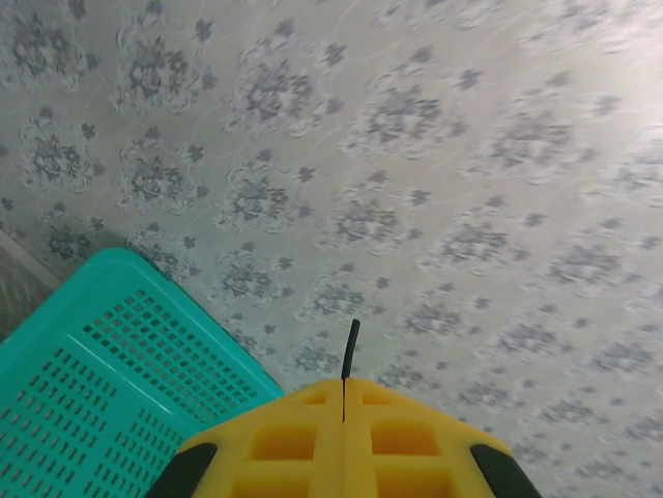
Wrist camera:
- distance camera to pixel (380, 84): 265 mm
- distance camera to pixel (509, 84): 254 mm
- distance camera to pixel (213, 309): 402 mm
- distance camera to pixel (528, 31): 237 mm
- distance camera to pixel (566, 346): 364 mm
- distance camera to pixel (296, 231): 338 mm
